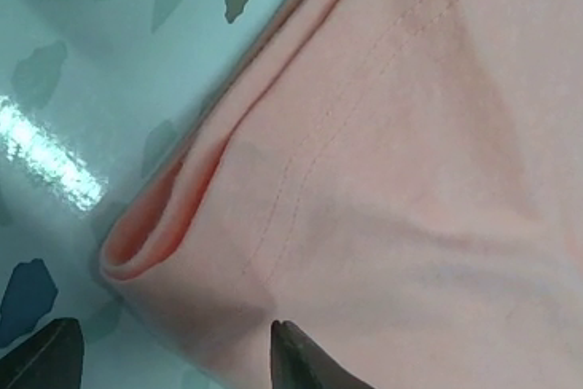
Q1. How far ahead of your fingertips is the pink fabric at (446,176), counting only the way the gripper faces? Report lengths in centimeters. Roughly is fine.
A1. 7 cm.

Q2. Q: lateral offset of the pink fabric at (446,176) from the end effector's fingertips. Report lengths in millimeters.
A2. 87 mm to the right.

